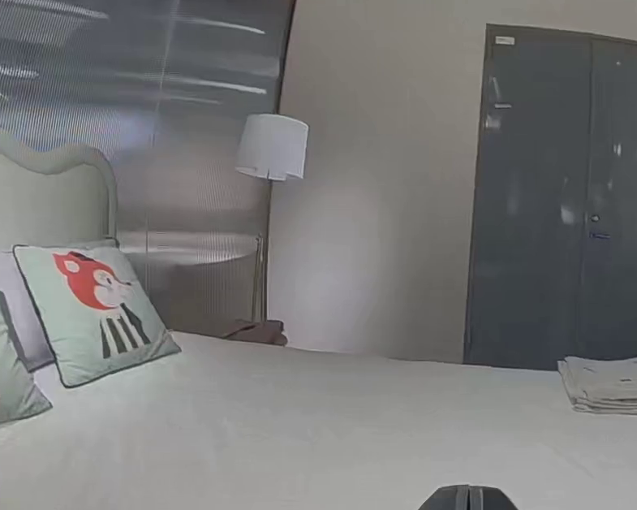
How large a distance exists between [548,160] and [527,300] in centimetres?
89.9

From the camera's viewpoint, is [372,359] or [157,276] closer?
[372,359]

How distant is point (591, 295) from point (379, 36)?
223.6cm

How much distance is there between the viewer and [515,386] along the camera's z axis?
1.05 m

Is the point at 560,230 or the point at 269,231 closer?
the point at 560,230

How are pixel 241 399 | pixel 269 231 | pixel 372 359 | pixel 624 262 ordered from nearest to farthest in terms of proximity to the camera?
pixel 241 399 → pixel 372 359 → pixel 624 262 → pixel 269 231

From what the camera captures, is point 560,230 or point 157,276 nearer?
point 157,276

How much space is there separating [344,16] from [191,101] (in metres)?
1.39

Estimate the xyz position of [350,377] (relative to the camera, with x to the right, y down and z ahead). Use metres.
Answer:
(0.075, 0.312, 1.166)

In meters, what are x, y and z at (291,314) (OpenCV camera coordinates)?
(-0.190, 0.399, 3.167)

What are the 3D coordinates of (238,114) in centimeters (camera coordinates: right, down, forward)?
(-52.0, -83.6, 275.6)

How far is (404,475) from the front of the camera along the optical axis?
656mm

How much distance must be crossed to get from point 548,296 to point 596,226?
0.54 m

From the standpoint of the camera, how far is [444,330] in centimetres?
281.3

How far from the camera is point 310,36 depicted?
10.280 feet

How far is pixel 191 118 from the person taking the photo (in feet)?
7.69

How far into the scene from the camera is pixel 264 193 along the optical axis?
311.9 cm

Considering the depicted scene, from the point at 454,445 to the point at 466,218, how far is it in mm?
2192

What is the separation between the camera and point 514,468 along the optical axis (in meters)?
0.64

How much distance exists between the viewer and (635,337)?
237.0 cm

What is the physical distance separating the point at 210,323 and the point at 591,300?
2297 millimetres

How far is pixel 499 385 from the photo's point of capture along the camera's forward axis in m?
1.07

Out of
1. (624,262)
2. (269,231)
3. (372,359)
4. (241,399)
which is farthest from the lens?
(269,231)
